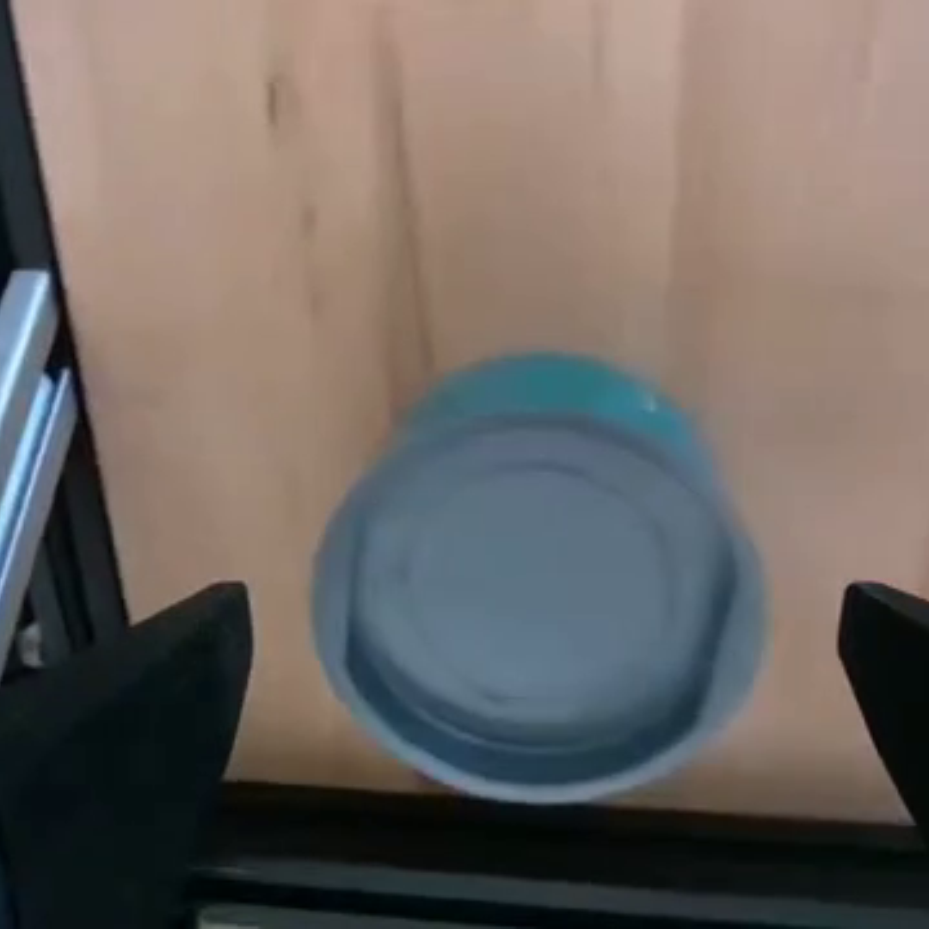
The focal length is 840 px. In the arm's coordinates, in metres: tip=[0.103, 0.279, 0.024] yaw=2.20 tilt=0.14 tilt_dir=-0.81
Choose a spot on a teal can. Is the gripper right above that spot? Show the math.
Teal can: pixel (540, 594)
Spot straight below the gripper: (564, 577)
Gap right in the image ~ -0.003 m
Gap up in the image ~ -0.003 m
Image right, in the arm's axes = (cos(yaw), sin(yaw)) = (cos(2.20), sin(2.20)) = (-0.589, 0.808)
Image up, in the arm's axes = (-sin(yaw), cos(yaw)) = (-0.808, -0.589)
Move = gap right * image right + gap up * image up = -0.003 * (-0.589, 0.808) + (-0.003) * (-0.808, -0.589) = (0.004, -0.001) m
Goal = tip + move = (0.103, 0.279) + (0.004, -0.001) = (0.107, 0.278) m
Length of the move = sqrt(0.004**2 + (-0.001)**2) = 0.004 m
Lined up (within 0.02 m)? 0.004 < 0.02, so yes
